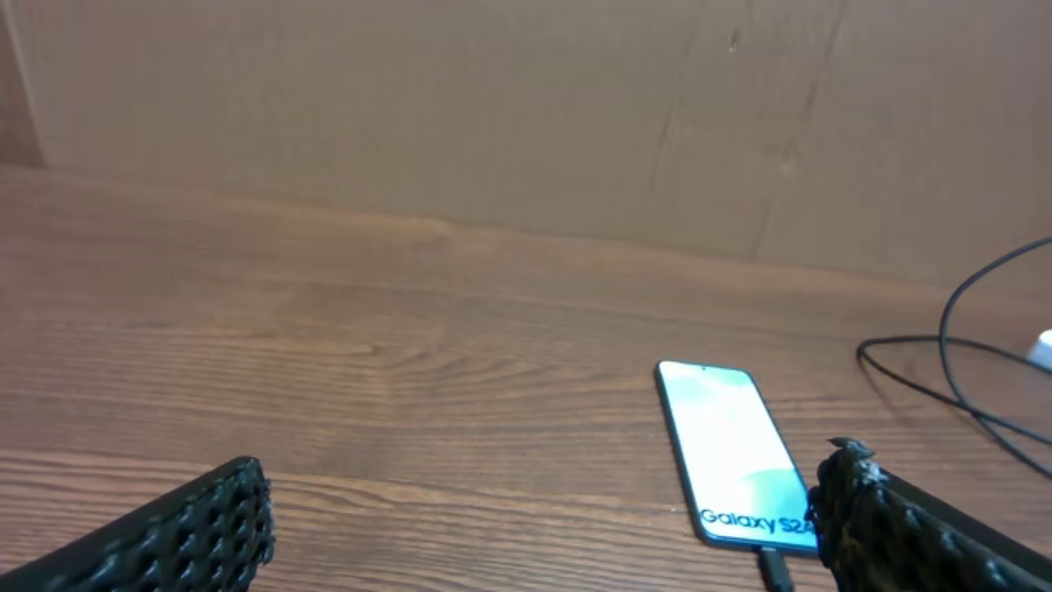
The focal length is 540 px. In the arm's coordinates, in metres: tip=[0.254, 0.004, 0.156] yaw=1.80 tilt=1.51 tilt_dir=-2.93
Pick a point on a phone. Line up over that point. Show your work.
Phone: pixel (743, 482)
Going straight down, the gripper lands: below the image
Error right in the image ≈ 0.159 m
Error up in the image ≈ 0.158 m
Image right, in the arm's axes = (cos(yaw), sin(yaw)) = (cos(1.80), sin(1.80)) = (-0.227, 0.974)
Image up, in the arm's axes = (-sin(yaw), cos(yaw)) = (-0.974, -0.227)
Move = error right × image right + error up × image up = 0.159 × (-0.227, 0.974) + 0.158 × (-0.974, -0.227) = (-0.190, 0.119) m
Goal = tip + move = (0.254, 0.004) + (-0.190, 0.119) = (0.064, 0.123) m
Length of the move = √((-0.190)² + 0.119²) = 0.224 m
Lined up already (within 0.02 m)? 0.224 ≥ 0.02, so no
